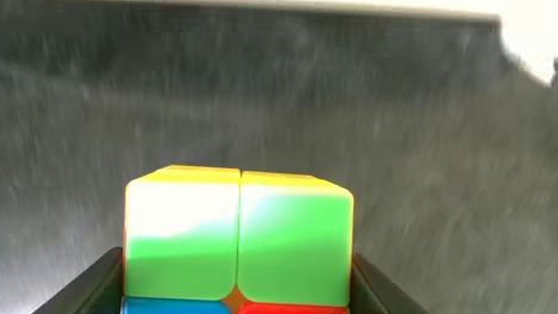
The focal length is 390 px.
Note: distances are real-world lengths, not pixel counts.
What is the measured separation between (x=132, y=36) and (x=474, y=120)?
0.727ft

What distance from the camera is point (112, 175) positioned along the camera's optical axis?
0.213 m

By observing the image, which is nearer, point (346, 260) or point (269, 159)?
point (346, 260)

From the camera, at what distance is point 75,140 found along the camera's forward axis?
0.211 m

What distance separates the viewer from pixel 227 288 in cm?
8.4

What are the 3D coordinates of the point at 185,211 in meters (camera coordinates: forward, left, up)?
(0.084, 0.020, -0.012)

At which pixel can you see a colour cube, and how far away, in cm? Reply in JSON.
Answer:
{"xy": [238, 249], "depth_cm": 8.4}

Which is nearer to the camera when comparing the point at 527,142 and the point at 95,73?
the point at 95,73

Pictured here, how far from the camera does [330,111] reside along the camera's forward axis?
246 millimetres

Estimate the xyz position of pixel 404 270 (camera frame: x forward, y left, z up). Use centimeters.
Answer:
(24.4, -7.3, -6.6)

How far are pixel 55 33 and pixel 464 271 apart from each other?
0.928 ft

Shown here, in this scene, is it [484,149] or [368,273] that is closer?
[368,273]

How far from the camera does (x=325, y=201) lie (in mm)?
86

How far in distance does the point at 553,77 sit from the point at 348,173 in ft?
0.524

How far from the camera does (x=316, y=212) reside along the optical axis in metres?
0.086

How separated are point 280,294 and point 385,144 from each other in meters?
0.180

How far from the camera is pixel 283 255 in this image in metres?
0.085

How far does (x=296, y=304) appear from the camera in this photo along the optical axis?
3.37 inches
